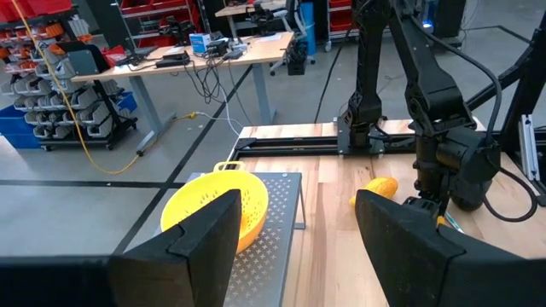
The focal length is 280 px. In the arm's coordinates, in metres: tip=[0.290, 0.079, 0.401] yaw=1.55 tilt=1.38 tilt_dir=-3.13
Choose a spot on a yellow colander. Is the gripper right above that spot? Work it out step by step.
Yellow colander: at (203, 188)
Spot straight below the gripper: below the image
Error right in the image ≈ -0.158 m
Error up in the image ≈ 0.270 m
Image right, in the arm's axes = (cos(yaw), sin(yaw)) = (cos(1.55), sin(1.55)) = (0.021, 1.000)
Image up, in the arm's axes = (-sin(yaw), cos(yaw)) = (-1.000, 0.021)
Move = error right × image right + error up × image up = -0.158 × (0.021, 1.000) + 0.270 × (-1.000, 0.021) = (-0.273, -0.152) m
New position = tip + move = (0.290, 0.079) + (-0.273, -0.152) = (0.017, -0.073) m
Distance to move = √((-0.273)² + (-0.152)²) = 0.312 m
Lined up (within 0.02 m)? 0.312 ≥ 0.02, so no
